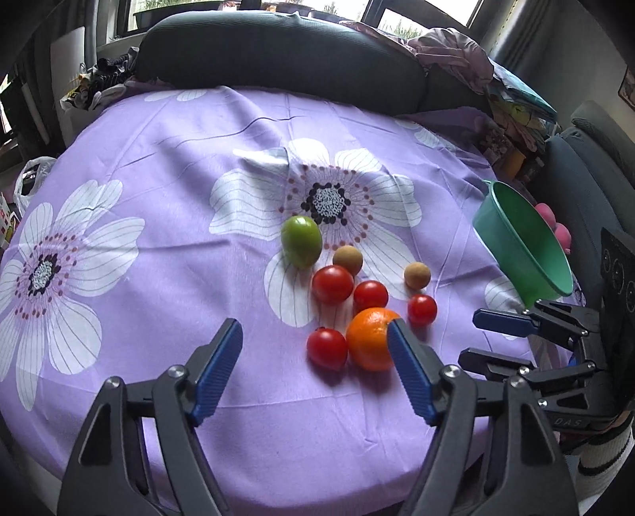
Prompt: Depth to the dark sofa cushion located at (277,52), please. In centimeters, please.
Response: 39.0 centimeters

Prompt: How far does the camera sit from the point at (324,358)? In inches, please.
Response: 5.7 inches

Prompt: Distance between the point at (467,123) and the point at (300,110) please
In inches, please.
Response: 19.9 inches

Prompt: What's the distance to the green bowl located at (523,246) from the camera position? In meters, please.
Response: 0.195 meters

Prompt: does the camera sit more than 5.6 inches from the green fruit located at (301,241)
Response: yes

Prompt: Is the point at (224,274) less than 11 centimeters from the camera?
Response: no

